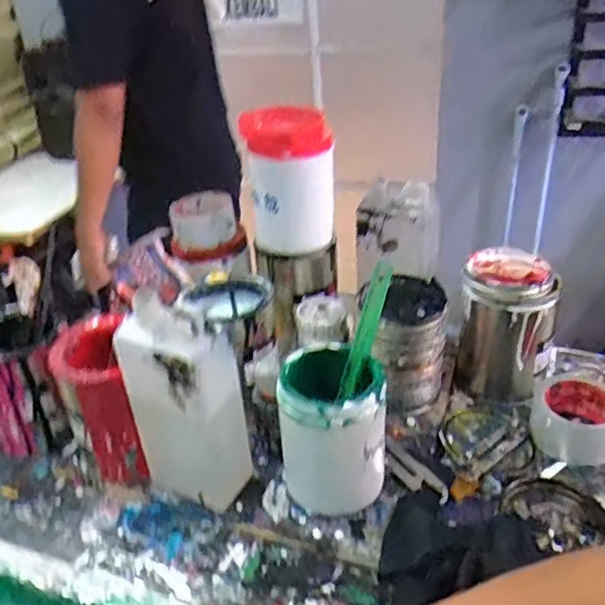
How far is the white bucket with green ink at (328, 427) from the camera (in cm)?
60.5
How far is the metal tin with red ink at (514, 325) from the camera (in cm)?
75.9
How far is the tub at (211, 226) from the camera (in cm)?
82.3
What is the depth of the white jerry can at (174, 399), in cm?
59.8
